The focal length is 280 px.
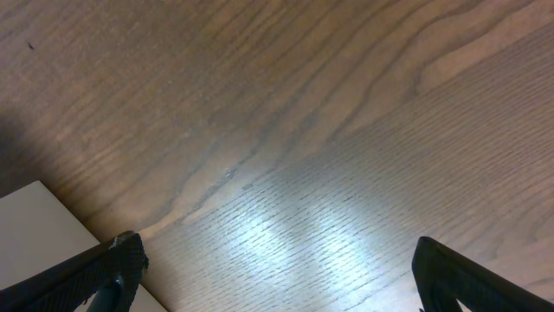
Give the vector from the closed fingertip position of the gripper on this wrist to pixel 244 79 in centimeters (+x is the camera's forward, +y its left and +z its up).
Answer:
(11.6, 2.2, 9.1)

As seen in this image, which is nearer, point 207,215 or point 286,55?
point 286,55

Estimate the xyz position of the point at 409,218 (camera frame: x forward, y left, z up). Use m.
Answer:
(0.249, -0.121, -0.057)

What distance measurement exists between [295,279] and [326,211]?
0.079 m

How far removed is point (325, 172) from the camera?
235 millimetres

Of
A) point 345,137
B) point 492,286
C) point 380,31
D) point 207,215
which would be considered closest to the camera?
point 492,286

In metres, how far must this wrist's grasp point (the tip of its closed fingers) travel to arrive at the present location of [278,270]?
0.189

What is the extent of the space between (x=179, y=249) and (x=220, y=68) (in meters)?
0.167

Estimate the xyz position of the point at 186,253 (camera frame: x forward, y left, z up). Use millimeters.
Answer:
(261, 82, -92)

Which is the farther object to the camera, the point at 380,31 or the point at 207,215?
the point at 207,215

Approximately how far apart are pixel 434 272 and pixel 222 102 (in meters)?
0.177

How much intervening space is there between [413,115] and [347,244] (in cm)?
12.7

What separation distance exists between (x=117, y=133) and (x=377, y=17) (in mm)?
216

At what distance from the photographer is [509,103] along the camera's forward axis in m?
0.216

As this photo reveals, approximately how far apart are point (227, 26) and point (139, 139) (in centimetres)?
11.2

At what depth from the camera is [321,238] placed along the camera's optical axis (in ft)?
0.840

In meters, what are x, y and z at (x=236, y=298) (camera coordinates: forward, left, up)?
(0.279, 0.038, -0.143)

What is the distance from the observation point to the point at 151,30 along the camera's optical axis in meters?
0.200

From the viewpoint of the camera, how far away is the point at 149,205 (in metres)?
0.245

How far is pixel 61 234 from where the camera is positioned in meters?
0.219

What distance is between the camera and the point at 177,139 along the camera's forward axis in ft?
0.741

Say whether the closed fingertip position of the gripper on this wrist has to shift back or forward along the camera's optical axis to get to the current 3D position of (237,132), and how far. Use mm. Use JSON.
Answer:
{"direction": "forward", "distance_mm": 129}

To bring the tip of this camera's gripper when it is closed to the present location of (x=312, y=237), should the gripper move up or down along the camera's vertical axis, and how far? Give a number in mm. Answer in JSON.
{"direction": "down", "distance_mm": 40}

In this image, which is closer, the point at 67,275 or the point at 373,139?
the point at 67,275

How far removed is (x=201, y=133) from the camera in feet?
0.735

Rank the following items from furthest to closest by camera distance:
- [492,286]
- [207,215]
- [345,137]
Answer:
1. [207,215]
2. [345,137]
3. [492,286]

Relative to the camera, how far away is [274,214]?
248 mm
